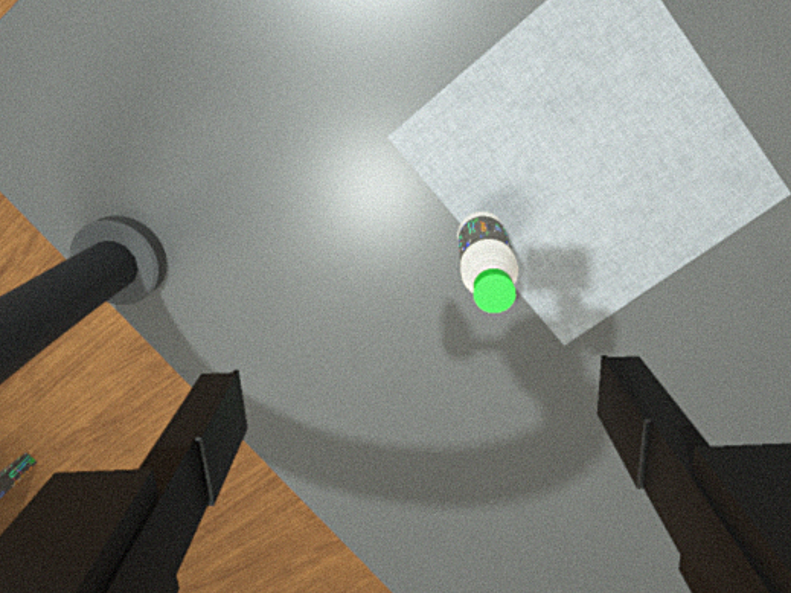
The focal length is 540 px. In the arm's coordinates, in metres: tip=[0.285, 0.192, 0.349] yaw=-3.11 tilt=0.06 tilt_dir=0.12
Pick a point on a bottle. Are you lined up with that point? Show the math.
Bottle: at (488, 261)
Spot straight below the gripper: (436, 152)
Offset right in the image ≈ 0.039 m
Offset up in the image ≈ -0.065 m
Image right, in the arm's axes = (cos(yaw), sin(yaw)) = (cos(-3.11), sin(-3.11)) = (-1.000, -0.032)
Image up, in the arm's axes = (-sin(yaw), cos(yaw)) = (0.032, -1.000)
Move = offset right × image right + offset up × image up = 0.039 × (-1.000, -0.032) + (-0.065) × (0.032, -1.000) = (-0.041, 0.064) m
Target = tip + move = (0.285, 0.192) + (-0.041, 0.064) = (0.244, 0.256) m
Distance to move = √((-0.041)² + 0.064²) = 0.076 m
Lined up (within 0.02 m)? 0.076 ≥ 0.02, so no
